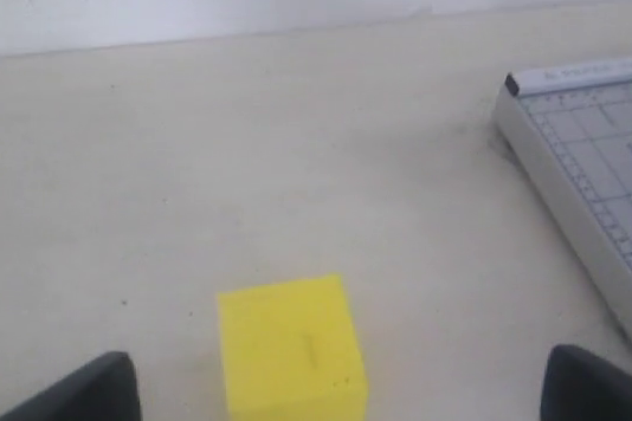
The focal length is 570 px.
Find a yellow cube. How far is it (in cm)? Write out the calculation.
Position in the image: (296, 387)
Edge pixels: (225, 375), (359, 351)
Span in the image = sqrt((359 - 225)**2 + (375 - 351)**2) = 136 px
Real span ~ 6.0 cm
Distance from the camera = focal length * real span / span in the image = 570 * 6.0 / 136 = 25.1 cm
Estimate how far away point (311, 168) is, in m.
0.404
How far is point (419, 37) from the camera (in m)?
0.502
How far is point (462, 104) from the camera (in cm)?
45.0
